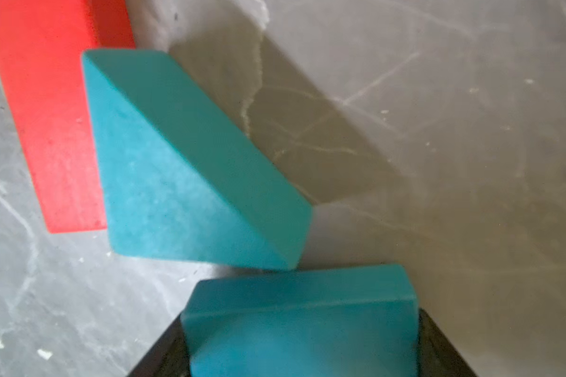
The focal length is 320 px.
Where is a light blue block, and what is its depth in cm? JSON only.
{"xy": [295, 337], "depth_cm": 7.7}
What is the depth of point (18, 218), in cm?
10.7
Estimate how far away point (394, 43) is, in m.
0.081
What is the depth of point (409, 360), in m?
0.078
